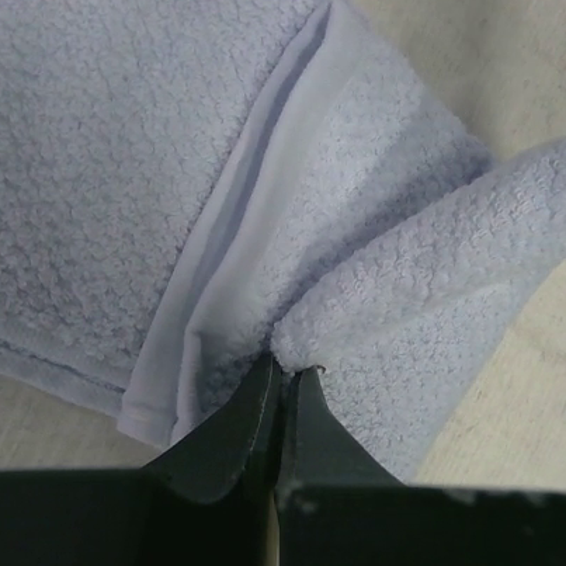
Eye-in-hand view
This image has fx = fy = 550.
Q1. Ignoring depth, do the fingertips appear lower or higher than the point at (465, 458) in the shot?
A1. higher

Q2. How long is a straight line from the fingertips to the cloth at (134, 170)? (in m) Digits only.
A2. 0.064

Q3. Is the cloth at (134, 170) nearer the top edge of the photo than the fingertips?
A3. yes

